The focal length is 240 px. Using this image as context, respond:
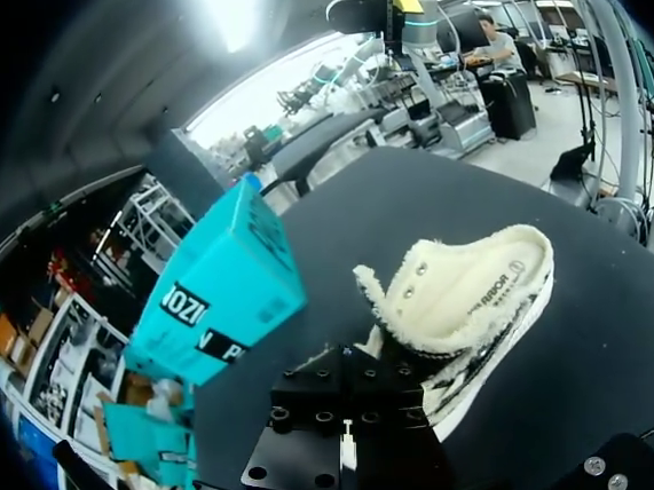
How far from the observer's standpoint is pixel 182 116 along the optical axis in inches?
152.81

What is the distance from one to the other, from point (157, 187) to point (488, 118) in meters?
4.998

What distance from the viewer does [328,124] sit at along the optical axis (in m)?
1.784

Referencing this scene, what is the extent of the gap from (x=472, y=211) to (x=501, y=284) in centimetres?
15.1

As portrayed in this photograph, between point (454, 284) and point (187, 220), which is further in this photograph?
point (187, 220)

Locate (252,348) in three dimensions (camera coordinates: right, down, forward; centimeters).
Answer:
(-12.2, 16.3, 35.0)

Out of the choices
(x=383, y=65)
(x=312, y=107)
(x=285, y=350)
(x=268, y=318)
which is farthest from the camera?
(x=312, y=107)

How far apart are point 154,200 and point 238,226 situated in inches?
174.83

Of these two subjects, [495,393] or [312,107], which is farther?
[312,107]

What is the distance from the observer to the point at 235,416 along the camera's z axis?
10.46 inches

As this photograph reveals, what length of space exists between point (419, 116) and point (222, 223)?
7.306ft

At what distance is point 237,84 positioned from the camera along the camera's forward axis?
3.979 m

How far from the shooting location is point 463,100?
5.825 feet

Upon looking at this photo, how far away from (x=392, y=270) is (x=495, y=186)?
211mm

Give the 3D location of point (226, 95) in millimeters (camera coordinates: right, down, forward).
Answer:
(-2153, -3146, 4052)

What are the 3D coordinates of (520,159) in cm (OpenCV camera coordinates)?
(142.0, -68.3, 130.1)

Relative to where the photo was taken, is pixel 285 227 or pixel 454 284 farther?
pixel 285 227

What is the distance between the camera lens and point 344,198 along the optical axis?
539 millimetres

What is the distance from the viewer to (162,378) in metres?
1.423

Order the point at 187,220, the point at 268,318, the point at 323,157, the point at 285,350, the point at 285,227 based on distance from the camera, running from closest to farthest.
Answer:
the point at 285,350 → the point at 268,318 → the point at 285,227 → the point at 323,157 → the point at 187,220

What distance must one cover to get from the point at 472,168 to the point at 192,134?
5.533m

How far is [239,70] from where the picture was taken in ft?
12.418

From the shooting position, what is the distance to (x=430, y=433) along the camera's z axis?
0.176ft
